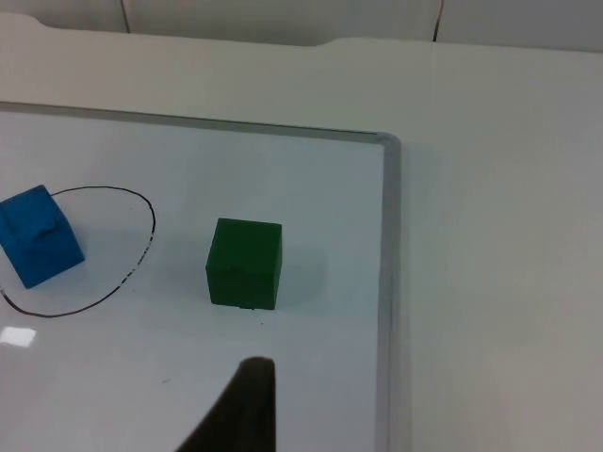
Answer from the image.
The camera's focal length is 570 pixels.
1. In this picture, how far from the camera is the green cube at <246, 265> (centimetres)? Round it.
41 centimetres
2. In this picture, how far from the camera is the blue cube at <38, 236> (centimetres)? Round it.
42 centimetres
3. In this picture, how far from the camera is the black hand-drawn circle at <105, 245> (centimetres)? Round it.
49 centimetres
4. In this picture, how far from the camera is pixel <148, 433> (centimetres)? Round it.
38 centimetres
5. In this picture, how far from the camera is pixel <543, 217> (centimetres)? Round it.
51 centimetres
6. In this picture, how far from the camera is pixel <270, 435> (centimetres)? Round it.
11 centimetres
